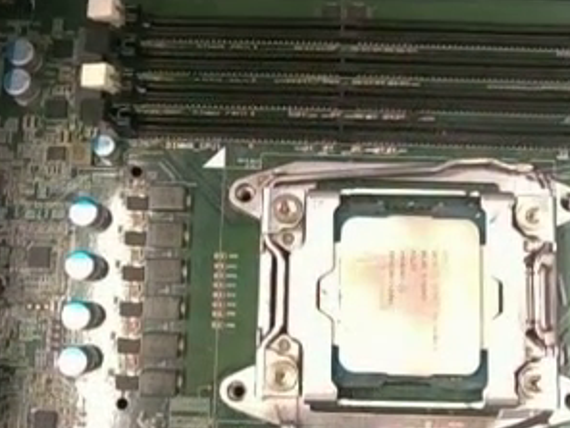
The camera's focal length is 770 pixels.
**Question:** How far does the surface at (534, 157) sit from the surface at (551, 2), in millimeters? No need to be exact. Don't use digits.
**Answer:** Forty-eight millimetres.

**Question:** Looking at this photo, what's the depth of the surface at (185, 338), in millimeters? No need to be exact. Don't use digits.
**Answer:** Two hundred twenty millimetres.

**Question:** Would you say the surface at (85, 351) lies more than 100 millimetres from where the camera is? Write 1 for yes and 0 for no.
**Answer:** 1

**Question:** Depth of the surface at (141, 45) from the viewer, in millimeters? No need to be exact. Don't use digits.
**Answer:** Two hundred twenty-nine millimetres.

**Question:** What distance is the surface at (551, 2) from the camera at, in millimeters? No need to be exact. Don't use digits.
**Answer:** Two hundred twenty-nine millimetres.

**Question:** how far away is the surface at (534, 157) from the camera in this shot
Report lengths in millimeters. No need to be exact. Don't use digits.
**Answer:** Two hundred twenty-four millimetres.

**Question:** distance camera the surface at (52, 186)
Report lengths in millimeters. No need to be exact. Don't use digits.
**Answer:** Two hundred twenty-nine millimetres.

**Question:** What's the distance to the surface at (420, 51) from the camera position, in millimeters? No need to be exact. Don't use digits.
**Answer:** Two hundred twenty-eight millimetres.

